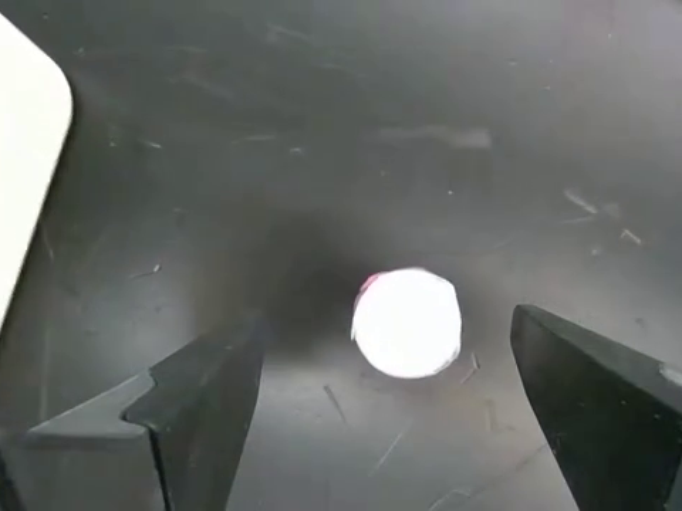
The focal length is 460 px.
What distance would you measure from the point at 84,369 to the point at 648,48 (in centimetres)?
24.9

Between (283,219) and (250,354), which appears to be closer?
(250,354)

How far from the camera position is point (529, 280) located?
0.568 feet

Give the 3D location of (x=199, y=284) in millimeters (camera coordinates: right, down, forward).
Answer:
(-53, 11, 176)

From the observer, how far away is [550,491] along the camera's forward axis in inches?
6.78

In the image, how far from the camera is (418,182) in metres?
0.174

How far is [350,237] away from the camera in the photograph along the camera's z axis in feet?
0.573

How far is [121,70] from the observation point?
17.8 centimetres

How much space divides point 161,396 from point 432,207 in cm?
13.0

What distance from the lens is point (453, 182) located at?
0.571 ft

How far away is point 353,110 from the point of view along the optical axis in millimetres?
175

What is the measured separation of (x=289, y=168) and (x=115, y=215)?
0.068m

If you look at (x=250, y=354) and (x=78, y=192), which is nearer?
(x=250, y=354)

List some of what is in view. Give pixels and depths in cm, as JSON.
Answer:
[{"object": "white cap", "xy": [405, 325], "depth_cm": 10.5}]

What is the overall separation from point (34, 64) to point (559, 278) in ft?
0.692

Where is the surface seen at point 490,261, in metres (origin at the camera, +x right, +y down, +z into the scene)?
(0.057, 0.002, 0.174)

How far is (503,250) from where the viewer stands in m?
0.174
